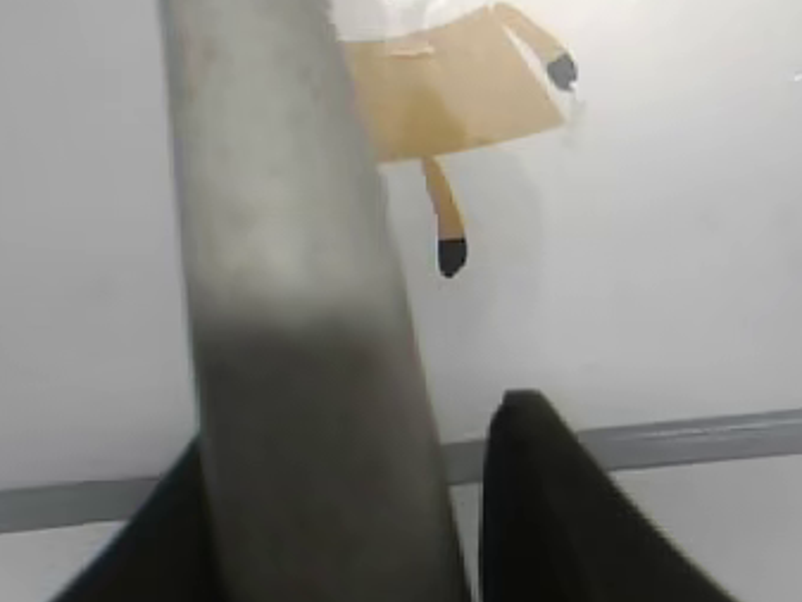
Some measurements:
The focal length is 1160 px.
For the handle at (284, 196), what's the left/right correction for the gripper in centimeters?
Left: 0.8 centimeters
Depth reading at the handle at (284, 196) in centimeters?
8.8 centimeters
How much up-down offset separates the handle at (284, 196) from the TCP's approach line in the tool frame in centimeters?
Up: 4.0 centimeters
